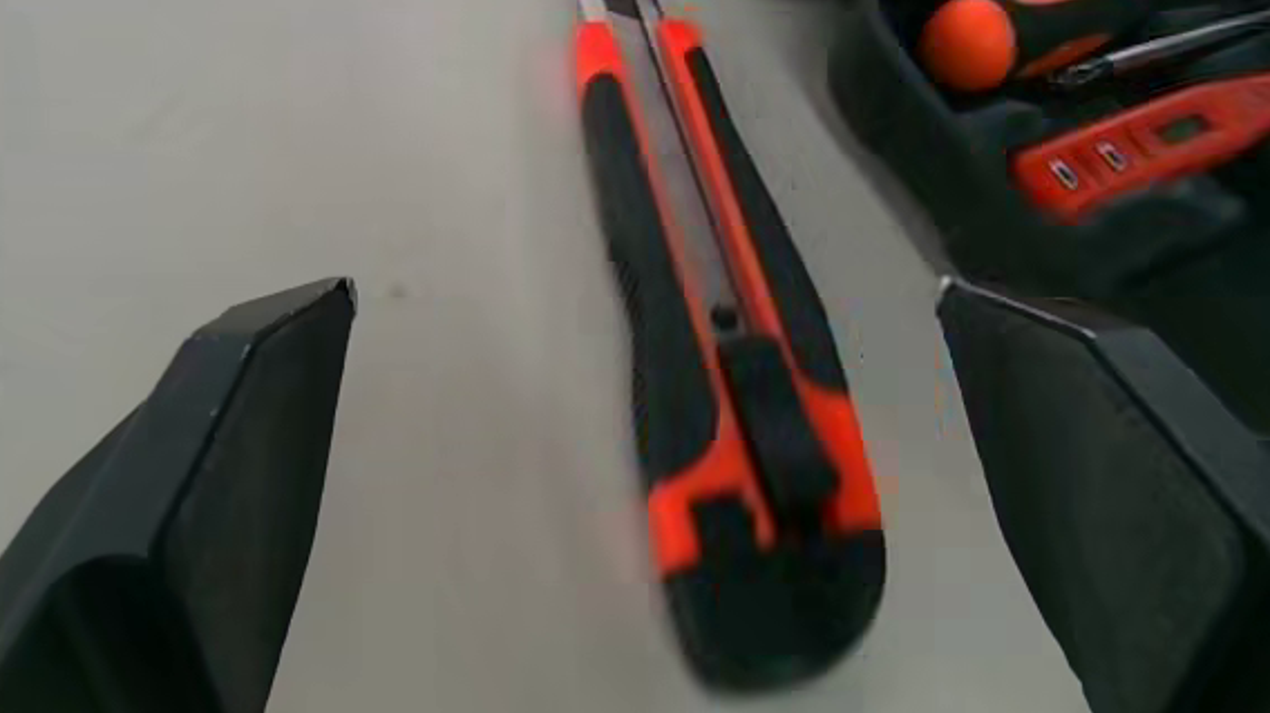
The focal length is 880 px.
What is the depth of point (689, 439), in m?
0.148
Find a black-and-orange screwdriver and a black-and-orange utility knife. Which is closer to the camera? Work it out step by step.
Black-and-orange screwdriver: pixel (1040, 16), depth ≈ 20.1 cm
Black-and-orange utility knife: pixel (763, 508), depth ≈ 14.2 cm
Comparison: 14.2 < 20.1
Closer: black-and-orange utility knife
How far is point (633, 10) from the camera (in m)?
0.209
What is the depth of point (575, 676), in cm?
13.2
